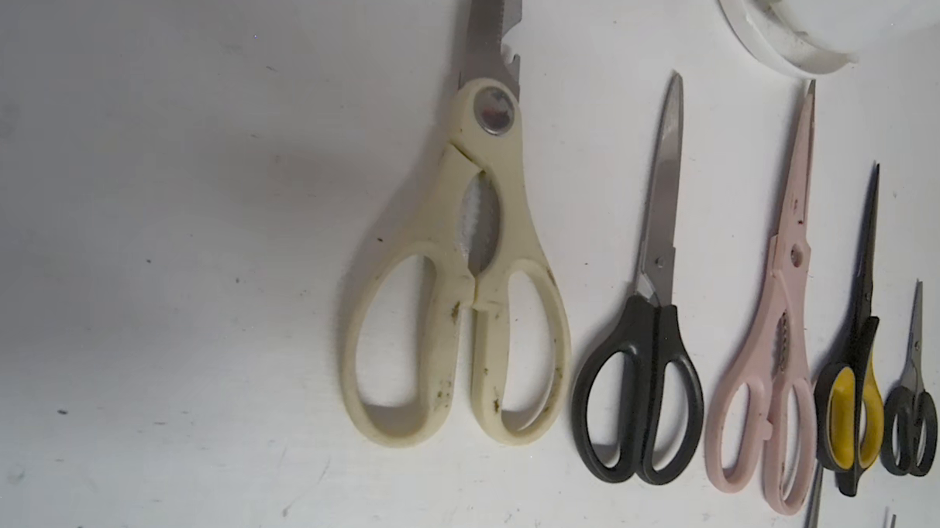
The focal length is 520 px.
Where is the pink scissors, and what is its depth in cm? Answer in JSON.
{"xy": [769, 369], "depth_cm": 26.9}
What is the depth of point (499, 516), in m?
0.200
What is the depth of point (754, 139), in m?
0.263
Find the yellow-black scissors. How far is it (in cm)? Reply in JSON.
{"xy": [847, 395], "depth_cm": 29.0}
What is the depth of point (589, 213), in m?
0.216
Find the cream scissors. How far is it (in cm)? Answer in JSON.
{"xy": [480, 149], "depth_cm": 18.0}
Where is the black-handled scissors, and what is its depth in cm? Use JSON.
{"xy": [909, 447], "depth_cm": 32.8}
